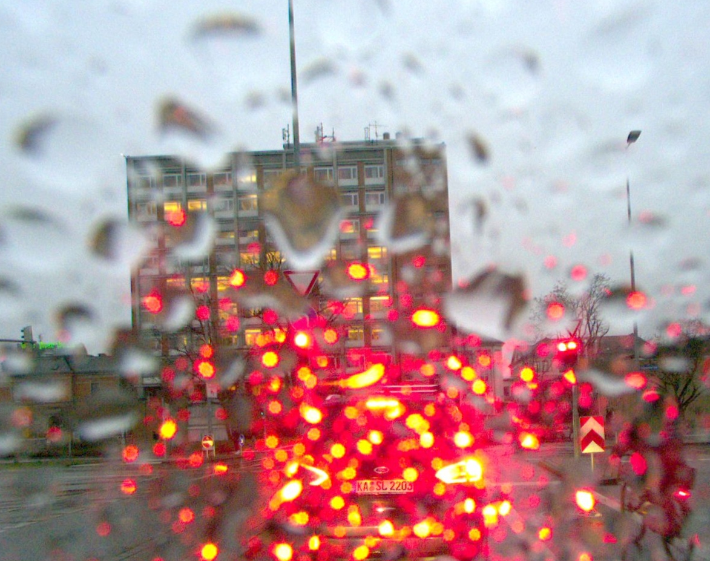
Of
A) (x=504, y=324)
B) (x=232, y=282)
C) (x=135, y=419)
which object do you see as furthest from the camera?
(x=135, y=419)

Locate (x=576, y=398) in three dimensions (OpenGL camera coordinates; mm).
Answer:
(4708, -2400, -11824)

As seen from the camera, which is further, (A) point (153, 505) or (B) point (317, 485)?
(A) point (153, 505)

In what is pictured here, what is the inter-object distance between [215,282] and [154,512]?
19094 millimetres

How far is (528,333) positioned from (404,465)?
11554 mm

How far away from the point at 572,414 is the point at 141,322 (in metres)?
78.3

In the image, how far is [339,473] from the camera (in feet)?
15.3

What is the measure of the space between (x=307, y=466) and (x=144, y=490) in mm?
25960

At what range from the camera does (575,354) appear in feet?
39.4

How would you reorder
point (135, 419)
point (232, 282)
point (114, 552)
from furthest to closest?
point (135, 419), point (232, 282), point (114, 552)

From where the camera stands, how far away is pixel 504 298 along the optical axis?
15697 millimetres

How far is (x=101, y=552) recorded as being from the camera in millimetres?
6649

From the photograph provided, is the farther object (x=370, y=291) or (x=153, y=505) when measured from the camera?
(x=153, y=505)

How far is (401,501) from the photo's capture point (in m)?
4.53

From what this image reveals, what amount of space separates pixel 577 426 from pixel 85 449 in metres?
60.4

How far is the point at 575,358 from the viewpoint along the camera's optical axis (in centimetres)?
1201

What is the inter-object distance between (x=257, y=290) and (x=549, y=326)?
7561mm

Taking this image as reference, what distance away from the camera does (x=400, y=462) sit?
465cm

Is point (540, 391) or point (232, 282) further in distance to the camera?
point (232, 282)

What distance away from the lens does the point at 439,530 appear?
14.6ft

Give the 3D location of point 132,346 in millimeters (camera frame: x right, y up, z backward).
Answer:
(-29205, -9033, -81876)

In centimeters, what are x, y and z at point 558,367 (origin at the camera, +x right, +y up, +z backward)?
(440, -177, -1213)

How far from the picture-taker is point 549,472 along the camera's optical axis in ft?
38.2
